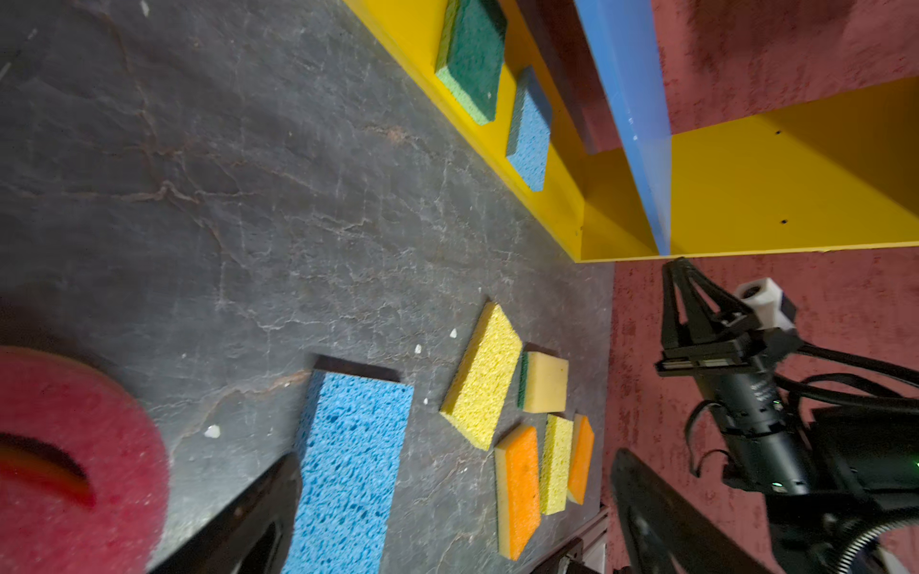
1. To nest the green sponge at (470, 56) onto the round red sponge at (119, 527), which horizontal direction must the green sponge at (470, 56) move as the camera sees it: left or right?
left
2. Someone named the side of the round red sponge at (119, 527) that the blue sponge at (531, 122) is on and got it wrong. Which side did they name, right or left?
left
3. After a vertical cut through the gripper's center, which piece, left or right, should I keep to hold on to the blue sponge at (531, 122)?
right
